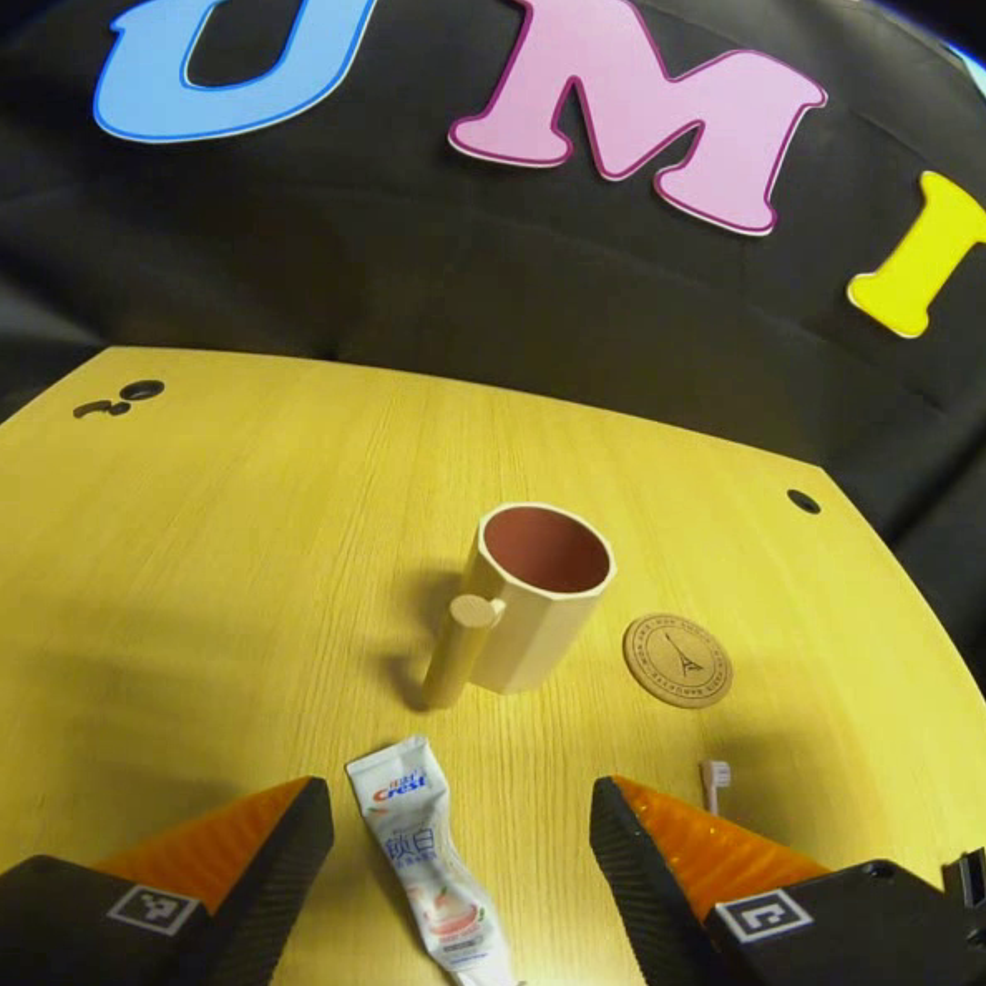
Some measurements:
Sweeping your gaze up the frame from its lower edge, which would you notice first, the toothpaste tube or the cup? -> the toothpaste tube
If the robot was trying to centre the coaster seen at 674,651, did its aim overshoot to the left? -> yes
